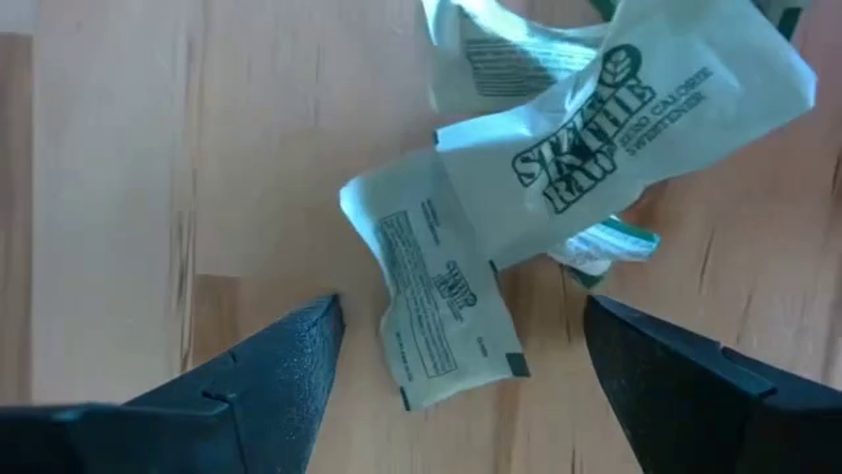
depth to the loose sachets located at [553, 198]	83 mm
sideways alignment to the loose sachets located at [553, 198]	14 mm right
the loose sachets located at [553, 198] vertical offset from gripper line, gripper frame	34 mm up
